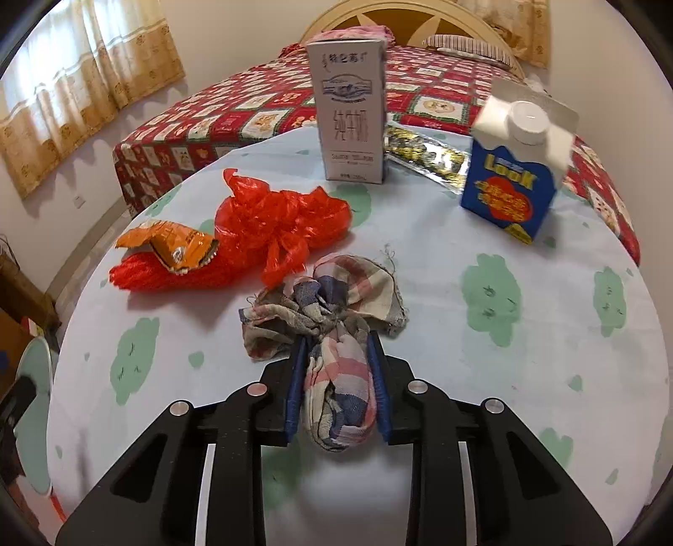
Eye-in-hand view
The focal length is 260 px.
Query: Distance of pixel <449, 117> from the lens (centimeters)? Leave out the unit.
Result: 30.2
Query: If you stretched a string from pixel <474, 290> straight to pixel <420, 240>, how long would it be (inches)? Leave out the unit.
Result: 2.0
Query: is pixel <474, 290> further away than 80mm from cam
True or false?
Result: true
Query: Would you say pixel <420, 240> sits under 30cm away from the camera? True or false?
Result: true
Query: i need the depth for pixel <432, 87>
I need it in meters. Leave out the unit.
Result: 0.406
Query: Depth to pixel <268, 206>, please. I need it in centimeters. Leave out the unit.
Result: 14.4
